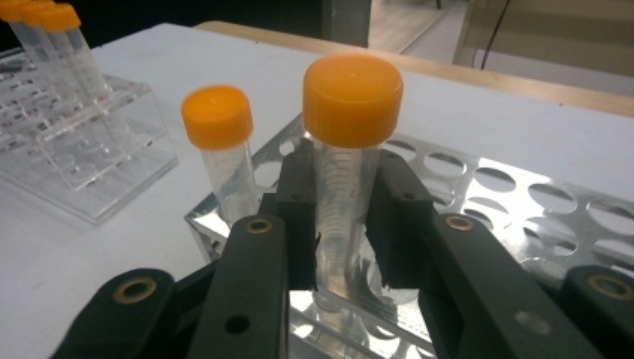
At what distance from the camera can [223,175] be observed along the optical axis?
11.5 centimetres

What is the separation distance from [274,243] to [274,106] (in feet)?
0.960

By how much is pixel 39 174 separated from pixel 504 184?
335mm

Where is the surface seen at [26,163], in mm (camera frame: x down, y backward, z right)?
(-14, -275, -247)

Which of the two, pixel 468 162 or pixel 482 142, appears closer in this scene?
pixel 468 162

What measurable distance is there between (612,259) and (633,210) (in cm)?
3.6

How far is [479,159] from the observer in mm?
160

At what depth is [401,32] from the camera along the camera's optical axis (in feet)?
8.352

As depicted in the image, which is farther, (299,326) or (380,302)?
(299,326)

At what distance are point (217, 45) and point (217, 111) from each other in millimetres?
435

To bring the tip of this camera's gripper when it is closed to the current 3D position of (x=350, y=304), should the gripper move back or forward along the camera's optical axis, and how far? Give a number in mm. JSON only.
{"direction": "back", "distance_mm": 18}

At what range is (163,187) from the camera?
25.5 cm

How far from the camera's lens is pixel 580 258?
0.114 m

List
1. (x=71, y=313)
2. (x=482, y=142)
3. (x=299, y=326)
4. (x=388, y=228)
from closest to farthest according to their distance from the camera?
(x=388, y=228) → (x=299, y=326) → (x=71, y=313) → (x=482, y=142)

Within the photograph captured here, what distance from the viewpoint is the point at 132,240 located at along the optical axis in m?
0.218

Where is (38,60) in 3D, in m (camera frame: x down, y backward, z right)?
(-0.088, -0.236, -0.203)

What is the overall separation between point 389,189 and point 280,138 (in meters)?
0.105

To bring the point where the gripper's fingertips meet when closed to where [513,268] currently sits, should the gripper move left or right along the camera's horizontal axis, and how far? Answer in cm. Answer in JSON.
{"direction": "right", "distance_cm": 2.8}

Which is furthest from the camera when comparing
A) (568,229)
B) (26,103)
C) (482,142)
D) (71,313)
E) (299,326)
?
(482,142)

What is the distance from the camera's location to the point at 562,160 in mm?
272

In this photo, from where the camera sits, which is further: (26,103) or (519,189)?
(26,103)

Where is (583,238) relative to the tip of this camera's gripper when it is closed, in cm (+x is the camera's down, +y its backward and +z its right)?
(1.4, -1.1, 9.4)

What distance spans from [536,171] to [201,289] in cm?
28.3

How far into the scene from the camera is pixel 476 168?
0.508ft

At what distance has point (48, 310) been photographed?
183mm

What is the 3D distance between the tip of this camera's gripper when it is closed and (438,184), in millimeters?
58

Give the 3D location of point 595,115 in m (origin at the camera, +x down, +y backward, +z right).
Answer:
(-0.065, -0.322, 0.280)
